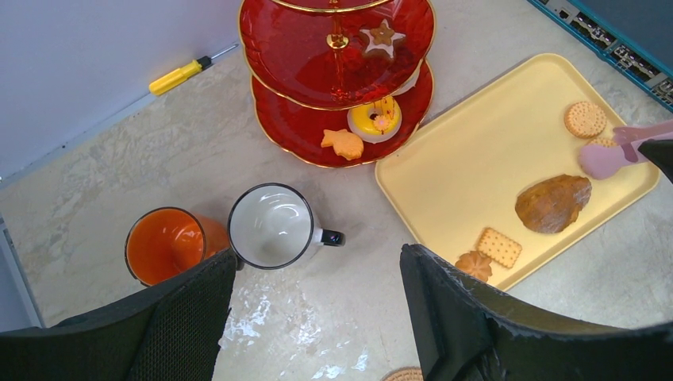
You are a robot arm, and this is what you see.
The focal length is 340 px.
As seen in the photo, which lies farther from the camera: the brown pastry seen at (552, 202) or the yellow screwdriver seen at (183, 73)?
The yellow screwdriver is more distant.

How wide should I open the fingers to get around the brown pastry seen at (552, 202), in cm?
Maybe 6.0 centimeters.

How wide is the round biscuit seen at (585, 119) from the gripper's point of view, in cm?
Approximately 5.4 centimeters.

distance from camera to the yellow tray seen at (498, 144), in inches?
Looks like 17.4 inches.

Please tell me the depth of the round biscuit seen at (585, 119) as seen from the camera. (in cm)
The camera is 43.5 centimeters from the round biscuit seen at (585, 119).

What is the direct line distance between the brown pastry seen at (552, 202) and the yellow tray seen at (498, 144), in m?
Just about 0.096 meters.

